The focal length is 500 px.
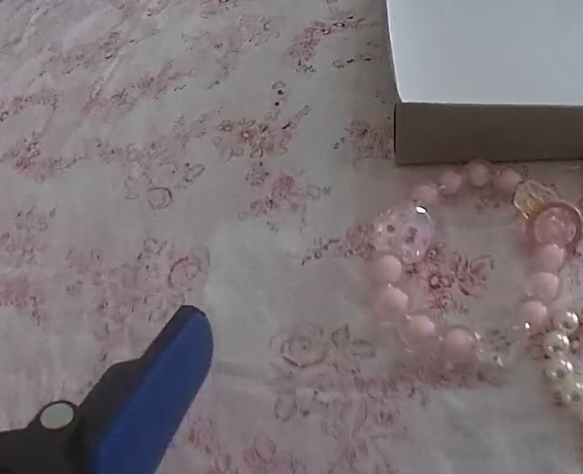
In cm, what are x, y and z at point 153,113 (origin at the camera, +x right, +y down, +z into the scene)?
(-7.9, -6.5, 26.2)

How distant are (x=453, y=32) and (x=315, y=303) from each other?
0.620ft

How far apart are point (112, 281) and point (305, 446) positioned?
0.342 feet

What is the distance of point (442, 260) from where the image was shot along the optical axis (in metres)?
0.183

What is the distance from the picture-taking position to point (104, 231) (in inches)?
8.55

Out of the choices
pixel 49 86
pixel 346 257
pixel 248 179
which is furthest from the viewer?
pixel 49 86

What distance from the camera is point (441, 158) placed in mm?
205

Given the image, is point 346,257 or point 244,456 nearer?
point 244,456

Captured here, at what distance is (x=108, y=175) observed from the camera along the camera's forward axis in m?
0.239

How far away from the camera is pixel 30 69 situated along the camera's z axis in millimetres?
319

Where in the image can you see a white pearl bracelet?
[580,373]

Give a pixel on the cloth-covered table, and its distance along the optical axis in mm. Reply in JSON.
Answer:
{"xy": [97, 213], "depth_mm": 224}

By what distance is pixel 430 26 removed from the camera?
271mm

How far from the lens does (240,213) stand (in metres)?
0.211

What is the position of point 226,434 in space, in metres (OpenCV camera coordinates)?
(-0.025, 0.066, 0.158)

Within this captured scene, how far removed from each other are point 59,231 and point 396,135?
0.164 metres

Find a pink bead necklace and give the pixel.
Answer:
[468,276]

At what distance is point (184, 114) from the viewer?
0.256 meters

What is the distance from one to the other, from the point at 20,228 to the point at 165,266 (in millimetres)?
93

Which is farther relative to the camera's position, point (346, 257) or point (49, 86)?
point (49, 86)
